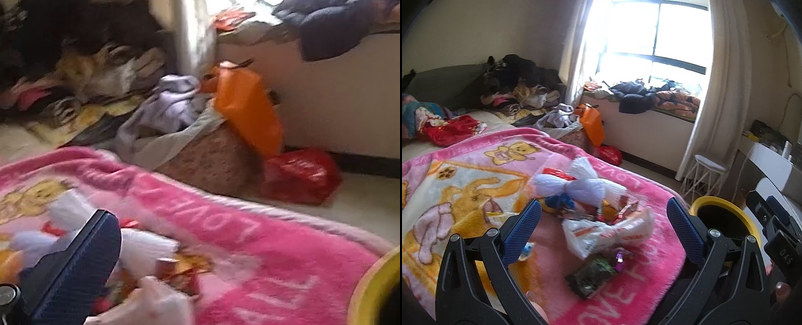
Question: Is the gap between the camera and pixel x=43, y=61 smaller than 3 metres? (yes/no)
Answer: Yes

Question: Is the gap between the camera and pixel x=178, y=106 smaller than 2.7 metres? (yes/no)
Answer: Yes

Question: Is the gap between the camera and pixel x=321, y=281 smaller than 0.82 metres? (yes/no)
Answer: Yes

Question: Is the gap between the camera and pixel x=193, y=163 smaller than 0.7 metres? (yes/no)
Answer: No

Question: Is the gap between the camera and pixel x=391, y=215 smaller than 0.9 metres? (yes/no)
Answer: No

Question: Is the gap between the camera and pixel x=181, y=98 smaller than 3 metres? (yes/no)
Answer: Yes

